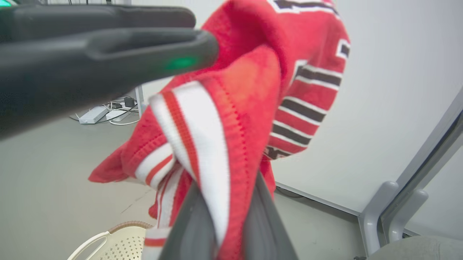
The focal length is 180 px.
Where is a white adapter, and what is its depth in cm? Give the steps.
Pixel: (92, 116)
Endpoints: (82, 123), (105, 107)
Size in the image = sqrt((105 - 82)^2 + (123 - 107)^2) = 28 px
Physical size: about 16.0 cm
Depth = focal length * physical size / size in the image = 180 * 16.0 / 28 = 102.9 cm
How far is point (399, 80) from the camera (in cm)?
39.2
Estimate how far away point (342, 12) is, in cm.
38.6
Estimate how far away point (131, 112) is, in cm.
118.9
